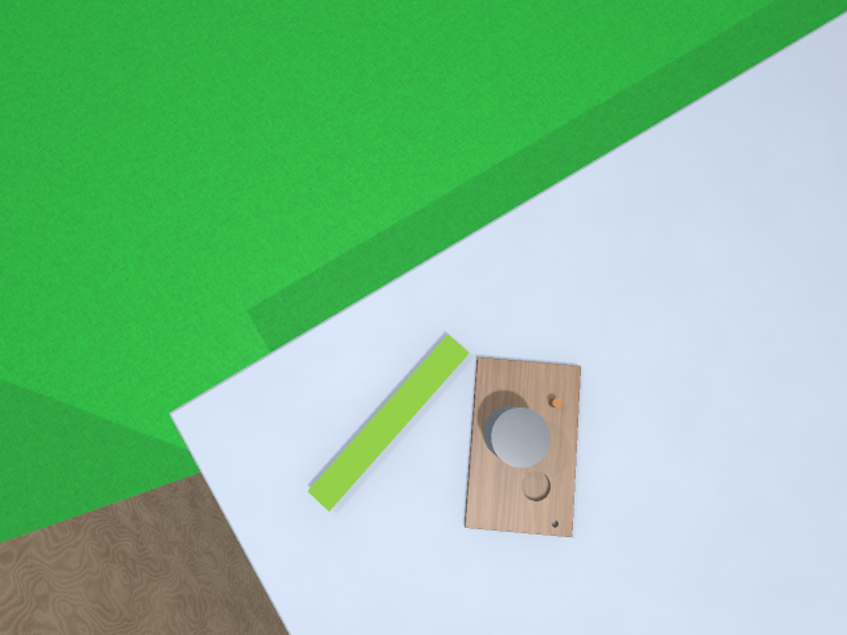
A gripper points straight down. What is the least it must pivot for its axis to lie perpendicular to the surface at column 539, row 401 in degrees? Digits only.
0
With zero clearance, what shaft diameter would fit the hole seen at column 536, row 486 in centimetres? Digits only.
2
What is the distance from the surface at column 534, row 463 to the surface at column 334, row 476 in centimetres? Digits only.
15
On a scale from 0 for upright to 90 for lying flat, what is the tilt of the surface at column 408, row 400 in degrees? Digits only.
90
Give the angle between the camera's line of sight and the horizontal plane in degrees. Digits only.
82
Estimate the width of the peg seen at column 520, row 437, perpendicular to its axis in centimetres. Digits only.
4
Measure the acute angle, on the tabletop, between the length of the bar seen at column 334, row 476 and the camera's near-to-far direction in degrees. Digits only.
38
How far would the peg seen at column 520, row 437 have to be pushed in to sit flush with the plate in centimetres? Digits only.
5
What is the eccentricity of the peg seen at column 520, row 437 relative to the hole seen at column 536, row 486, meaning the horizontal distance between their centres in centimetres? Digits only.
4
